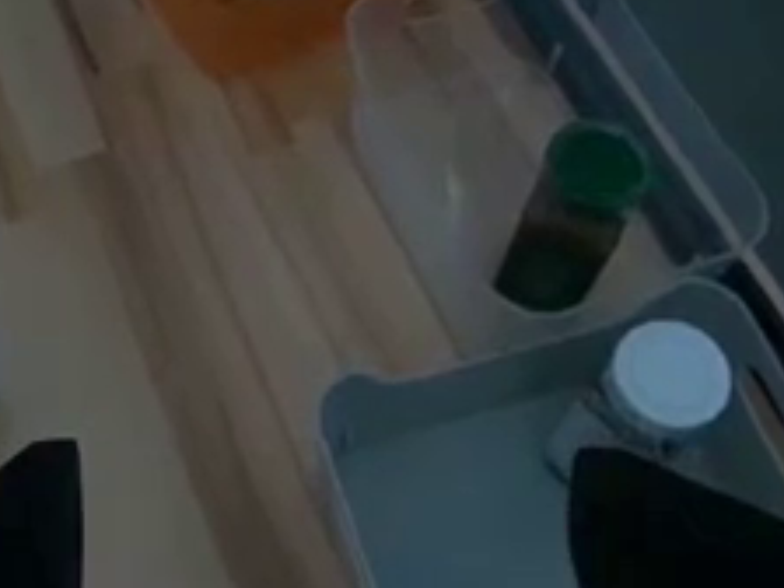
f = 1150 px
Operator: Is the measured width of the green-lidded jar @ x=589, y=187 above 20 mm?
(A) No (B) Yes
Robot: (B)
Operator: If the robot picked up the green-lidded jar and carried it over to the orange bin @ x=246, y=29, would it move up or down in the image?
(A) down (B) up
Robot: (B)
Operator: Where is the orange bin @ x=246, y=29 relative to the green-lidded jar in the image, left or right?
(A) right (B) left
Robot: (B)
